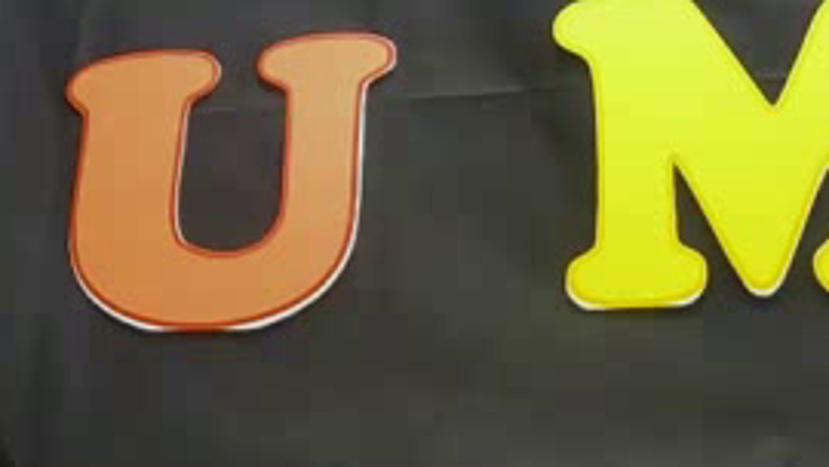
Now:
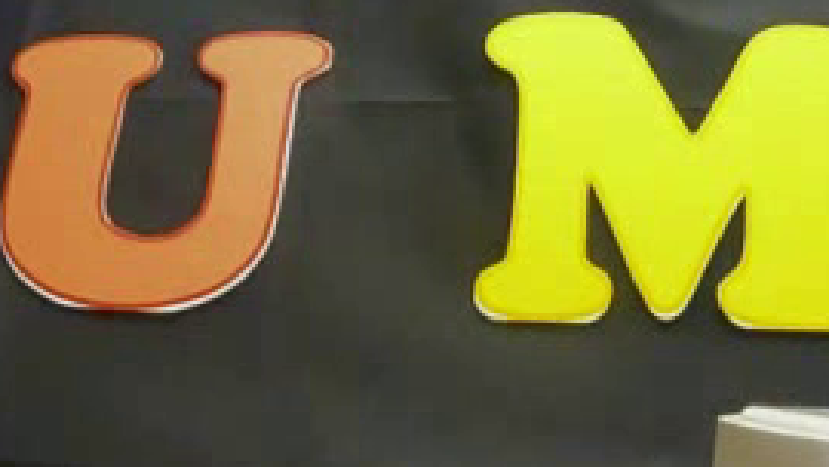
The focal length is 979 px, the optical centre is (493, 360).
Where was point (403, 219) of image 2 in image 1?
[486, 214]
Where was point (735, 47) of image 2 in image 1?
[805, 14]
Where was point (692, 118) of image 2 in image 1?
[770, 88]
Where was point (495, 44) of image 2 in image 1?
[562, 29]
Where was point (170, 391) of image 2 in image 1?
[262, 409]
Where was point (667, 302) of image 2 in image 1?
[764, 278]
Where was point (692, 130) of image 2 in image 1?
[771, 101]
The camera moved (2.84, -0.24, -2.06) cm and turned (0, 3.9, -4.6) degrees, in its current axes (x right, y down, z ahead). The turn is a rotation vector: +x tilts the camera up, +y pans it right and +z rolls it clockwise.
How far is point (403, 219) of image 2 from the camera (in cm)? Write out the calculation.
Match in image 1: (486, 214)
Lens distortion: too large to triangulate
Estimated depth ~ 78.2 cm
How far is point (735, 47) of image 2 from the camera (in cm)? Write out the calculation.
Match in image 1: (805, 14)
Lens distortion: too large to triangulate
Estimated depth ~ 80.0 cm
